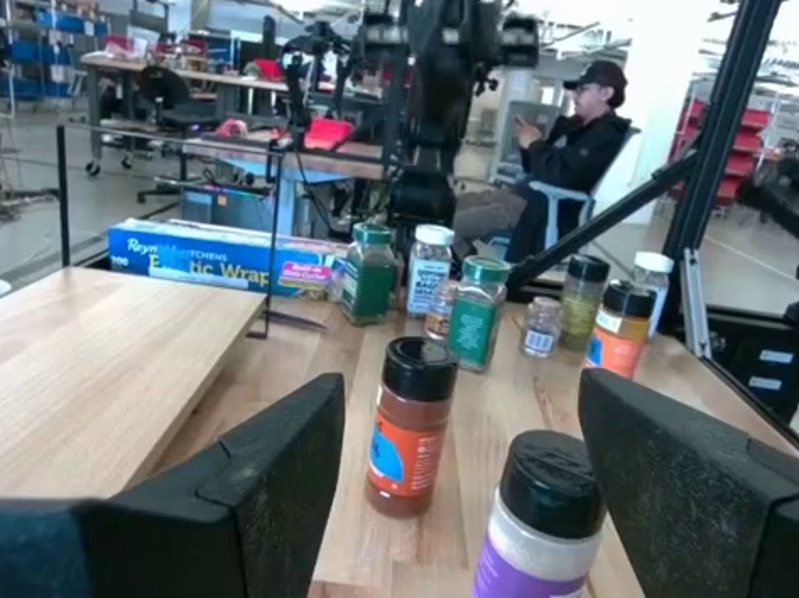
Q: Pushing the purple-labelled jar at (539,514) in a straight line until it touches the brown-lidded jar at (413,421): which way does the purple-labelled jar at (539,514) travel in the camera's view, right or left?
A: left
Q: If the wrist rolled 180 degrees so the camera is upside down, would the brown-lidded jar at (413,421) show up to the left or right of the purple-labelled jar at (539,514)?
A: right
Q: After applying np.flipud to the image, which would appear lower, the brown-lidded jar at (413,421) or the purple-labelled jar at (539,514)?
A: the brown-lidded jar
